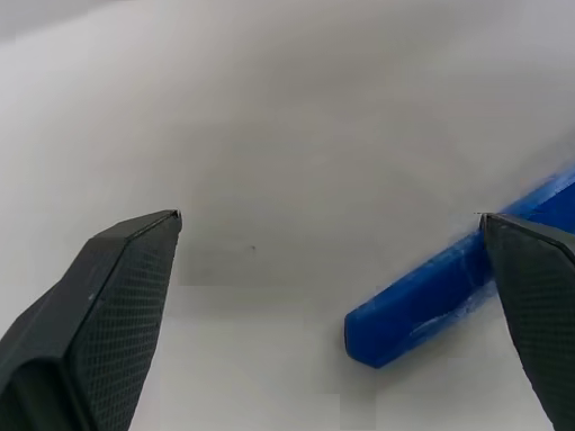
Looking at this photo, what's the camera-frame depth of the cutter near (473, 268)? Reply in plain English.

About 10 centimeters from the camera.

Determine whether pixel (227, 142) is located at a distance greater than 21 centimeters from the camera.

No

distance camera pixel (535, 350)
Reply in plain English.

Close to 8 centimeters.

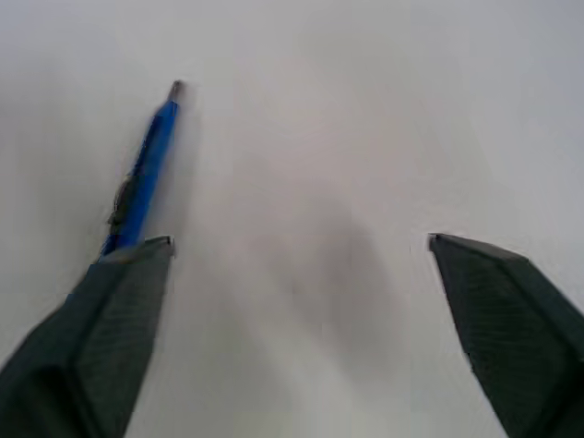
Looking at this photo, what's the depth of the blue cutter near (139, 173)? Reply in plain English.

About 15 centimeters from the camera.

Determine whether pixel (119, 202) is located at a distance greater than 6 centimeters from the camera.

Yes

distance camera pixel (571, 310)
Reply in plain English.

Close to 6 centimeters.

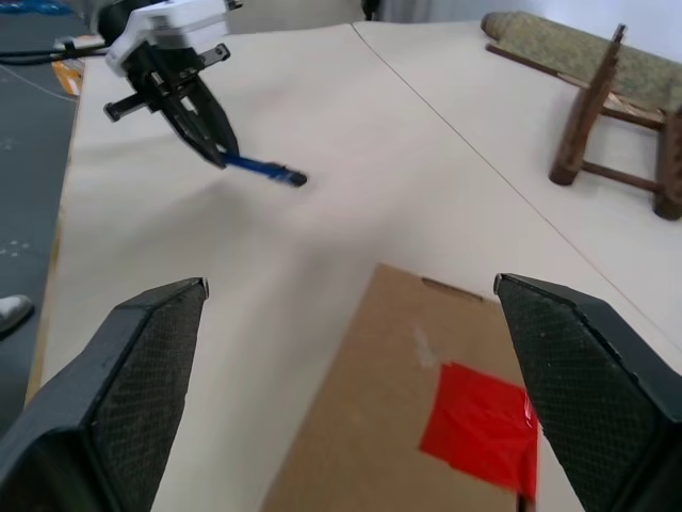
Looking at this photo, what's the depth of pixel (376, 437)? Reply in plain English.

About 17 centimeters from the camera.

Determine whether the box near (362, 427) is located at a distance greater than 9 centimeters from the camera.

Yes

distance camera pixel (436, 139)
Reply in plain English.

Close to 45 centimeters.

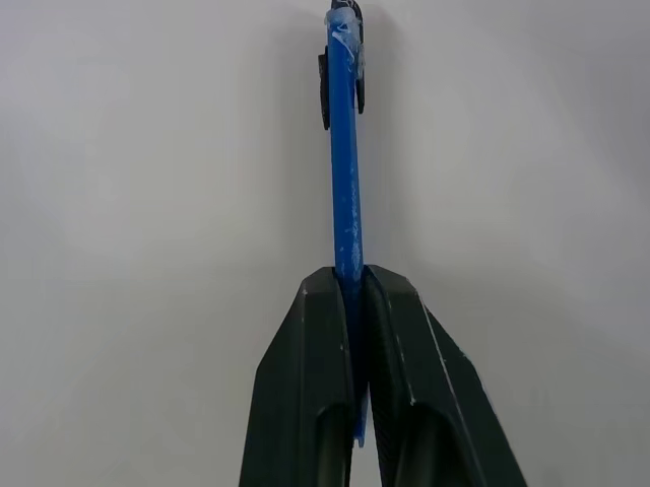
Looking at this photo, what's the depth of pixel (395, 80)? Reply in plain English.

About 11 centimeters from the camera.

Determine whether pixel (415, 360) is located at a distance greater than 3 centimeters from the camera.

Yes

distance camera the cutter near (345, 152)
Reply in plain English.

Close to 9 centimeters.

